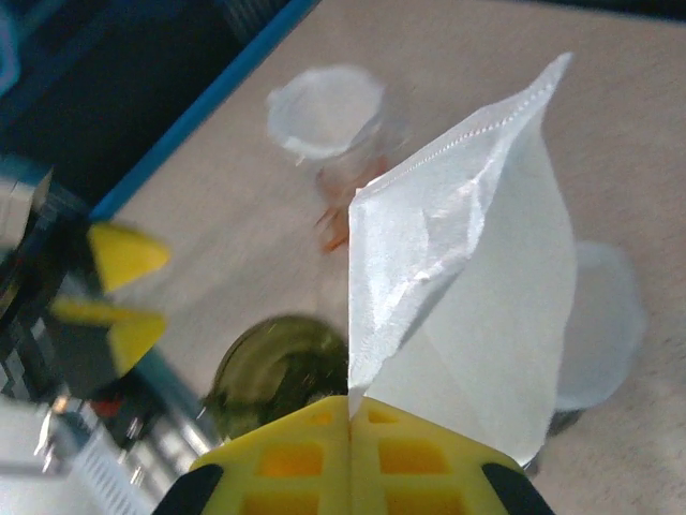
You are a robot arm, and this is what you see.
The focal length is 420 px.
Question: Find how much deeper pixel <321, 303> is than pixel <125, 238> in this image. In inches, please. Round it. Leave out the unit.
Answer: 6

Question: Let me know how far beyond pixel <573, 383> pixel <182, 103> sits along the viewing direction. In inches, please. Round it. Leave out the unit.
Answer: 22

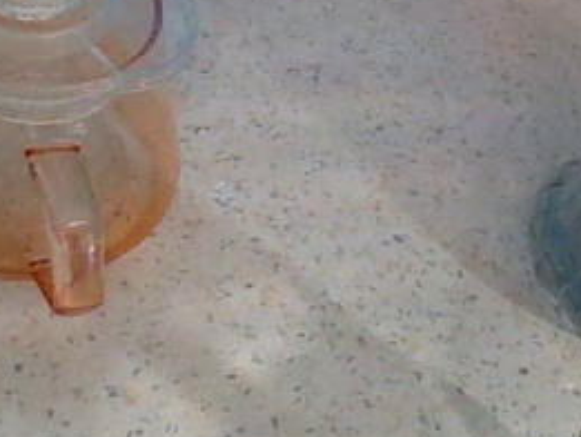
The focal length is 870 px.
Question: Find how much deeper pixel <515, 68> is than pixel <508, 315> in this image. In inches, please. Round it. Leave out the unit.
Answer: 3

